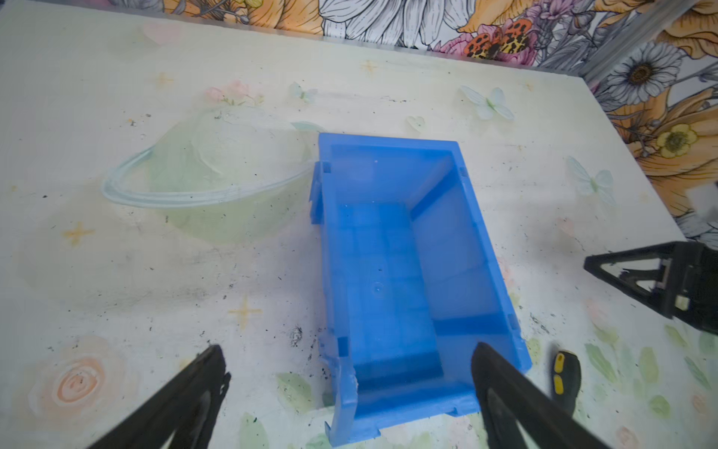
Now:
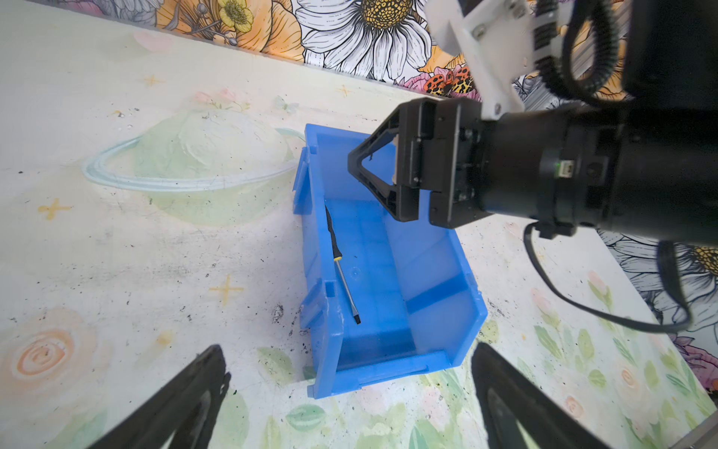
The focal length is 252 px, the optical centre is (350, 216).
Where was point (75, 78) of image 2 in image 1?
[87, 86]
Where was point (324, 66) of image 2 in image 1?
[346, 37]
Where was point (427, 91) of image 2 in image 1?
[468, 55]
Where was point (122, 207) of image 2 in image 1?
[140, 227]
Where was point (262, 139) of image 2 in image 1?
[277, 137]
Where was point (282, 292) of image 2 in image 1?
[300, 313]
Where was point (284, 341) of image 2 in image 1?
[302, 366]
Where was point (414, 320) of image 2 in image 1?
[442, 345]
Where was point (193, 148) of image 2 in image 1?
[207, 154]
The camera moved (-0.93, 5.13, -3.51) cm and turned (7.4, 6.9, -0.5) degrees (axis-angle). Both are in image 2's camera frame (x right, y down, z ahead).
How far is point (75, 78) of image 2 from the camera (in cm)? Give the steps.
Same point in image 1: (87, 86)
Lens distortion: small, but non-square pixels can throw off triangulation
Depth by eye ≈ 33.3 cm
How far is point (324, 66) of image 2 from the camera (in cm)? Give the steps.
Same point in image 1: (346, 37)
Lens distortion: small, but non-square pixels can throw off triangulation
Depth by eye ≈ 57.3 cm
